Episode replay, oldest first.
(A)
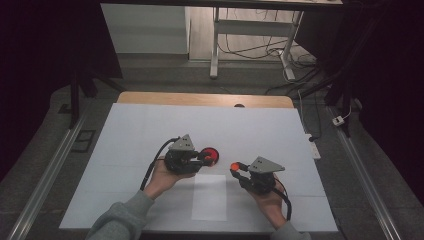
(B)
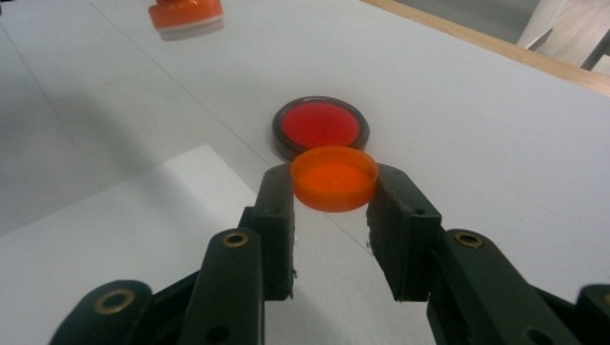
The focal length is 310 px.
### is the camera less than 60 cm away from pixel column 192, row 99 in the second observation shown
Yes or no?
Yes

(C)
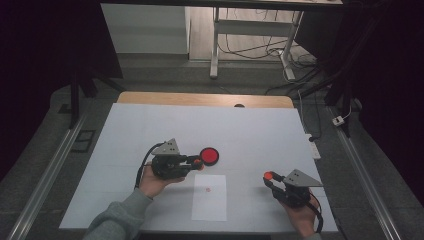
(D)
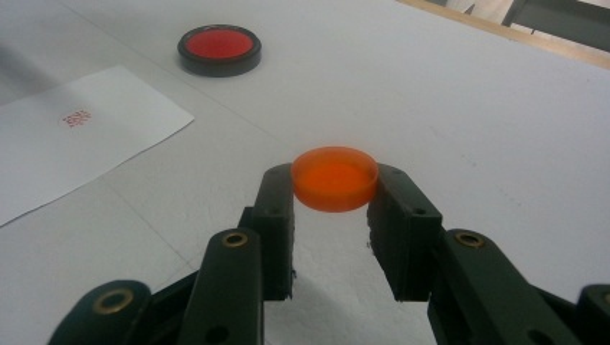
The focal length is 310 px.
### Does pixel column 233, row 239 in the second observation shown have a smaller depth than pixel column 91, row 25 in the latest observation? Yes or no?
Yes

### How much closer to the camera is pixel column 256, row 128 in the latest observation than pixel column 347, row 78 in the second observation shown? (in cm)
8 cm

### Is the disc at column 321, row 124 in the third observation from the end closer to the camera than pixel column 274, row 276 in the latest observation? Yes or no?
No

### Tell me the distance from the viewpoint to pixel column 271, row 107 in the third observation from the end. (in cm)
25 cm

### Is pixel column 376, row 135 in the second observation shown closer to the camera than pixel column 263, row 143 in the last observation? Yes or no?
No

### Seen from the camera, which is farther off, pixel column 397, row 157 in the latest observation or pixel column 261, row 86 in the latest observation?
Pixel column 261, row 86 in the latest observation

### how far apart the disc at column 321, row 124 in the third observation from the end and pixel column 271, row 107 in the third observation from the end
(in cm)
5 cm

